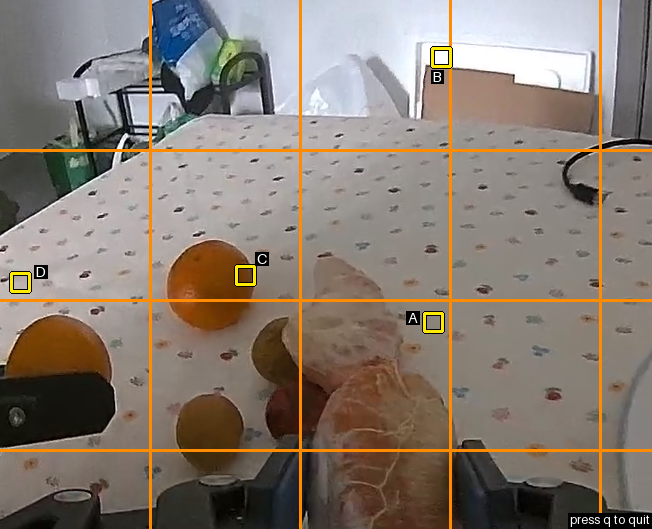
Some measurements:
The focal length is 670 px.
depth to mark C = 0.315 m
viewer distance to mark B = 1.714 m
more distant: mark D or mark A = mark D
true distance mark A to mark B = 1.542 m
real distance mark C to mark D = 0.165 m
